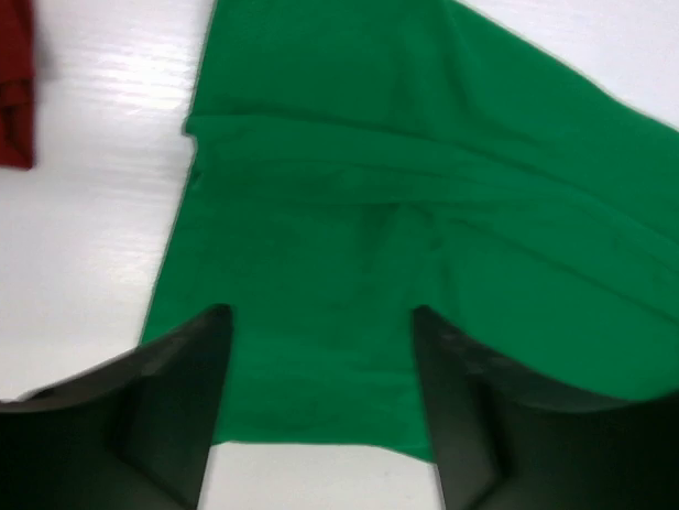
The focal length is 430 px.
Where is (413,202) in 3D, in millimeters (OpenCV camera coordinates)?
(39, -28, 231)

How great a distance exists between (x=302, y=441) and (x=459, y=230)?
165 mm

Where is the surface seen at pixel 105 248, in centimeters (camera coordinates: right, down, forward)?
(-11.8, -0.3, 21.5)

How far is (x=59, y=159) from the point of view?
199mm

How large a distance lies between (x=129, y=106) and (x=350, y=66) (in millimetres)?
103

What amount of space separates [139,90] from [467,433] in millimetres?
197

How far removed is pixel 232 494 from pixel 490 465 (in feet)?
0.893

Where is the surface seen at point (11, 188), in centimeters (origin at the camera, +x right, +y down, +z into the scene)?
(-15.3, -3.1, 19.9)

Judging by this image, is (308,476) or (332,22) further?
(308,476)

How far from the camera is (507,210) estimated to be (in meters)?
0.241

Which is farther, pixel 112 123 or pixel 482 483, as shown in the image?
pixel 112 123

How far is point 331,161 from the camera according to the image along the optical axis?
8.51 inches

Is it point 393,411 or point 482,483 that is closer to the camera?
point 482,483

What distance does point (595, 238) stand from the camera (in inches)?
10.06

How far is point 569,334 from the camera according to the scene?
27.7 cm

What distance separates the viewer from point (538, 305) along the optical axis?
0.875ft

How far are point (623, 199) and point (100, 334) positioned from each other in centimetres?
30.6

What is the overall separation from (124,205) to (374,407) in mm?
184

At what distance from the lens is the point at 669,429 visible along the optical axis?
32 mm

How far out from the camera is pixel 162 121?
20.0 centimetres

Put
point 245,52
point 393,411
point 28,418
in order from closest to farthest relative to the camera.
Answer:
1. point 28,418
2. point 245,52
3. point 393,411

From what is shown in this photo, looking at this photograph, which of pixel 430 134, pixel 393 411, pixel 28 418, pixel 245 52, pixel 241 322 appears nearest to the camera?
pixel 28 418

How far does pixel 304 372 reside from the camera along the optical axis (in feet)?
0.837
